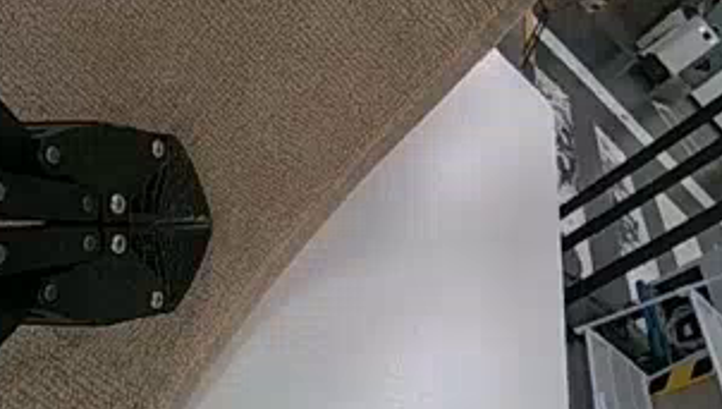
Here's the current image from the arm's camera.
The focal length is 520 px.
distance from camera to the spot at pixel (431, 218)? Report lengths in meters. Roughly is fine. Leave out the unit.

0.36

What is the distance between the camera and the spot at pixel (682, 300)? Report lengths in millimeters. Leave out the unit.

2237

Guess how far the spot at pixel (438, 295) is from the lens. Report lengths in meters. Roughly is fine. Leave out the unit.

0.32

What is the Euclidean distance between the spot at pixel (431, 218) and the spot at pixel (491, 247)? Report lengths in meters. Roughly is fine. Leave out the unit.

0.06

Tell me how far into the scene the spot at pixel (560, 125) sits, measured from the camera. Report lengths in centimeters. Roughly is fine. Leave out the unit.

363

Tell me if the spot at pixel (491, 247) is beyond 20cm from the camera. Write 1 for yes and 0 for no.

1

